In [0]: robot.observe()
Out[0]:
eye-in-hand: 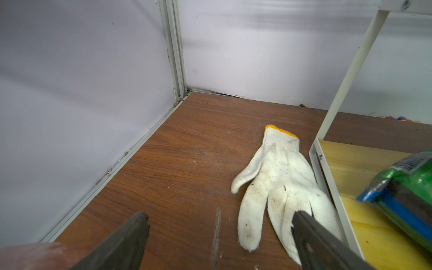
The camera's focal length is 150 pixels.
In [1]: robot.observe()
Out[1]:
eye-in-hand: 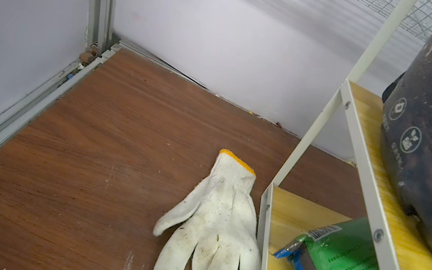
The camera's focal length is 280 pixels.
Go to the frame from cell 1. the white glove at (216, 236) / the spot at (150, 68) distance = 32cm.
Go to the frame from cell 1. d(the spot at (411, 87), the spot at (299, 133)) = 39cm.
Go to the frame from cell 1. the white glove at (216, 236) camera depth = 32cm.
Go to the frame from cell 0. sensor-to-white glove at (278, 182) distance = 21cm.
